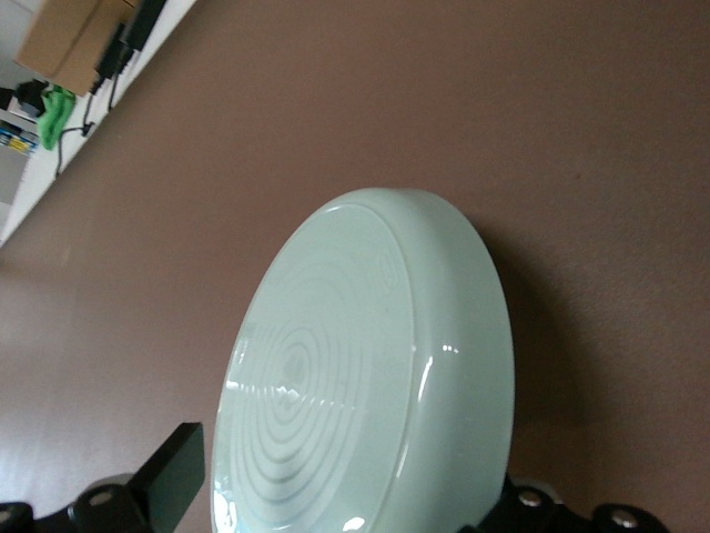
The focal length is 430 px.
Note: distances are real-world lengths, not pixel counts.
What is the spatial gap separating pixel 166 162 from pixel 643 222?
45.9 centimetres

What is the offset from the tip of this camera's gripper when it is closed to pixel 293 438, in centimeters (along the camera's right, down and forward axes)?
(-1.1, -0.7, -2.1)

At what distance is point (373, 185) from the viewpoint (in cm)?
24.0

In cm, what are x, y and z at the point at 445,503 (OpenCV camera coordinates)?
(2.0, 5.4, 10.0)

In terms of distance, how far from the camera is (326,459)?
126mm

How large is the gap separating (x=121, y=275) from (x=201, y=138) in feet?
0.558

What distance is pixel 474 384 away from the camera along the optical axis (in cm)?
10.6

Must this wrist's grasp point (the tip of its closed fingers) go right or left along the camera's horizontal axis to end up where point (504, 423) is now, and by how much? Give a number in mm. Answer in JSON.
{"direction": "right", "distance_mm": 46}

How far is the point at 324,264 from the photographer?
16.3 centimetres

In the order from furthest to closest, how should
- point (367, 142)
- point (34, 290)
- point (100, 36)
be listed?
point (100, 36), point (34, 290), point (367, 142)

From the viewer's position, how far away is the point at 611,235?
151 mm

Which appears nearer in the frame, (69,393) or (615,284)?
(615,284)

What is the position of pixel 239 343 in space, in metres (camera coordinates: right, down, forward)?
(-0.054, 0.033, 0.194)

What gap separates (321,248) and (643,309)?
0.113 metres

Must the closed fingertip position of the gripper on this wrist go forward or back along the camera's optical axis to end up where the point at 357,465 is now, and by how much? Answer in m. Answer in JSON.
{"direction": "back", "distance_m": 0.050}

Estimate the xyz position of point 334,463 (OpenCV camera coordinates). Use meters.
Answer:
(-0.007, 0.055, 0.123)

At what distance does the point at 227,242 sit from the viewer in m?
0.328

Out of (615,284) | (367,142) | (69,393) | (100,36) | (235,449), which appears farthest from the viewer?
(100,36)

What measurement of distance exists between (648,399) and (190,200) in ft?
1.237

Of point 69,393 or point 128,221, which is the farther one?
point 128,221

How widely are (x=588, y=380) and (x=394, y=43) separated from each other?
0.225 metres

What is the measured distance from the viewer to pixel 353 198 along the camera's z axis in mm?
161

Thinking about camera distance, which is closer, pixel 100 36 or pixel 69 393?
pixel 69 393

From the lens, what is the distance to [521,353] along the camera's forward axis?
15.9cm

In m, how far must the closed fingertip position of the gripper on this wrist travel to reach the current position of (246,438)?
0.033

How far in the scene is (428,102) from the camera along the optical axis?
0.759 ft
